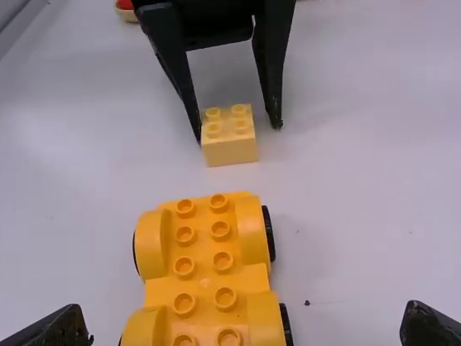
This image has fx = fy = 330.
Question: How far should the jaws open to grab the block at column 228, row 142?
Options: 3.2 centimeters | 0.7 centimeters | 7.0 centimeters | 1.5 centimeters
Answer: 3.2 centimeters

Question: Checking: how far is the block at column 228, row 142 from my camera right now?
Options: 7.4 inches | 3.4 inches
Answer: 7.4 inches

